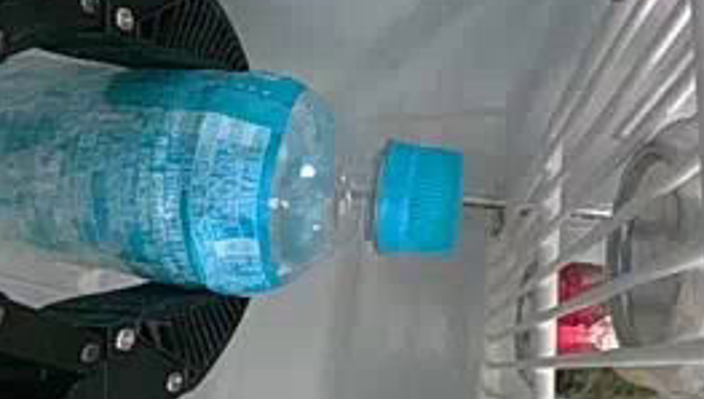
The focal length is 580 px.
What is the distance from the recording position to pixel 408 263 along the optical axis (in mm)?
434

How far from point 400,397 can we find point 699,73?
1.209 feet

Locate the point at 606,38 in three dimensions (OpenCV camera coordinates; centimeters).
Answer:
(8.0, -5.1, 17.3)

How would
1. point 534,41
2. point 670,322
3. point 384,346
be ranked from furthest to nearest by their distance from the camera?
1. point 384,346
2. point 534,41
3. point 670,322

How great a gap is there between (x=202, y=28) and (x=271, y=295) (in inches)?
11.80

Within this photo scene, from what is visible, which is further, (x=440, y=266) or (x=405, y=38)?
(x=440, y=266)

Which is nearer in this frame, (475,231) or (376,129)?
(376,129)

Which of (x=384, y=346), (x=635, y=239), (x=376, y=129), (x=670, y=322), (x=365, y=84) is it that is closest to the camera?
(x=670, y=322)

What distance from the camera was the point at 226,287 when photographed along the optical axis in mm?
166

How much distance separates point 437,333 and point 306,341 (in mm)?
95

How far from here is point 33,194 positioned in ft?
0.556

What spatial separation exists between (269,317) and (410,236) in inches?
11.42

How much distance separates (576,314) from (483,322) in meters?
0.179

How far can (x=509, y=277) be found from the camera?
0.336 metres

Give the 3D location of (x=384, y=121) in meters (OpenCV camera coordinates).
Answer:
(0.017, -0.040, 0.300)

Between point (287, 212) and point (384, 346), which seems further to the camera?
point (384, 346)

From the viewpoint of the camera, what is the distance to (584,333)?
244 millimetres

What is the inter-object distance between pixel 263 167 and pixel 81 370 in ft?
0.196

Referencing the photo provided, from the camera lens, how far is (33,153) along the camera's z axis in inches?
6.65

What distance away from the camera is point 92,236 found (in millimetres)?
167

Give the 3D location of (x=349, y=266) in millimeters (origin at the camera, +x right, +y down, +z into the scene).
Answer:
(0, 49, 439)

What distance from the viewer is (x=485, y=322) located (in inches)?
15.90

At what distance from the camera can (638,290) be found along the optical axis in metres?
0.129
